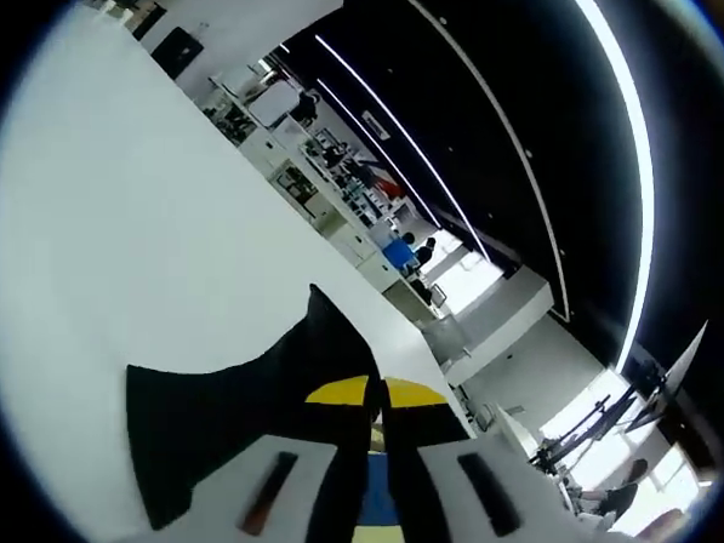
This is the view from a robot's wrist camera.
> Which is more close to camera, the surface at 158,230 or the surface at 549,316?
the surface at 158,230
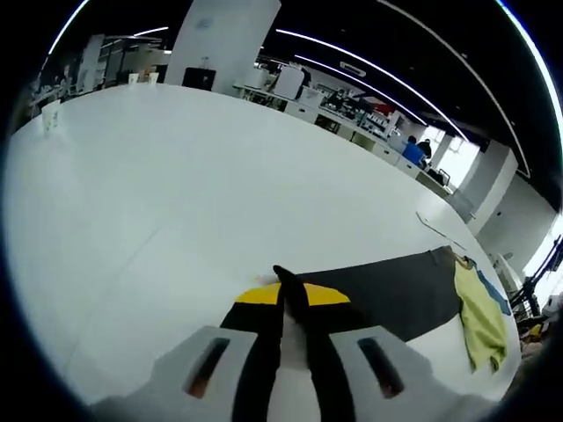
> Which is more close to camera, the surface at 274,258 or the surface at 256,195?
the surface at 274,258
